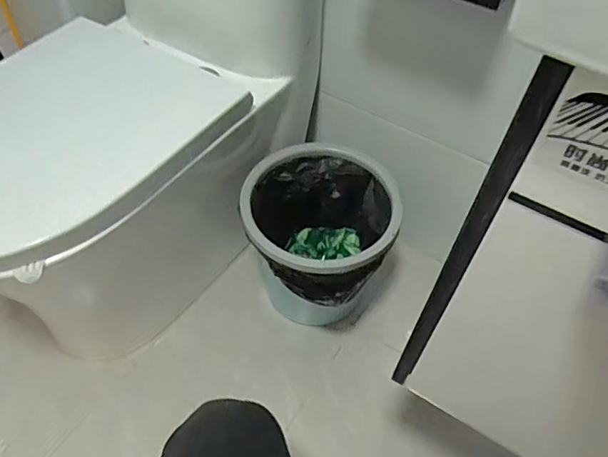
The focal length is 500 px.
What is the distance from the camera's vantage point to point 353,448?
0.860 metres

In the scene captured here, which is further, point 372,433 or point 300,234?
point 300,234

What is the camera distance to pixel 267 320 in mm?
981

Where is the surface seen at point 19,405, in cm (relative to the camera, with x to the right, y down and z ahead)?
(-54.6, 33.9, 96.6)

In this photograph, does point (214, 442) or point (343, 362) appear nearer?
point (214, 442)

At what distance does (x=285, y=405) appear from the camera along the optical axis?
35.24 inches

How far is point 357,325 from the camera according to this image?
101.7 cm

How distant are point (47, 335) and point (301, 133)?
0.639 metres

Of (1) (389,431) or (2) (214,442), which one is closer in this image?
(2) (214,442)

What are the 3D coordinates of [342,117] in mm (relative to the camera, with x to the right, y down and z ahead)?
(80, -229, 1039)

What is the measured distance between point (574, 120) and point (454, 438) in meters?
0.732

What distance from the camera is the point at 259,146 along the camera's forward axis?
37.38 inches

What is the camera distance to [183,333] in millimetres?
981

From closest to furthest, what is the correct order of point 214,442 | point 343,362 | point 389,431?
point 214,442 < point 389,431 < point 343,362

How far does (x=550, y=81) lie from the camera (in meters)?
0.266

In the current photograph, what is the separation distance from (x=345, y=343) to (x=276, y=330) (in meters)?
0.138

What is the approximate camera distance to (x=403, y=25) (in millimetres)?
849

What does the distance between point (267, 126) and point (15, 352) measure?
66.2 centimetres

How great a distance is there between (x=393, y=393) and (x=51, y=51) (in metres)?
0.844

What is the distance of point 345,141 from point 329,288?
1.262 feet

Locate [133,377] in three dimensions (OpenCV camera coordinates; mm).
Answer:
(-306, 267, 901)

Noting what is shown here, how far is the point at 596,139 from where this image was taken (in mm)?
270

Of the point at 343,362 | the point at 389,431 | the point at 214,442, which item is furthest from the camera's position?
the point at 343,362
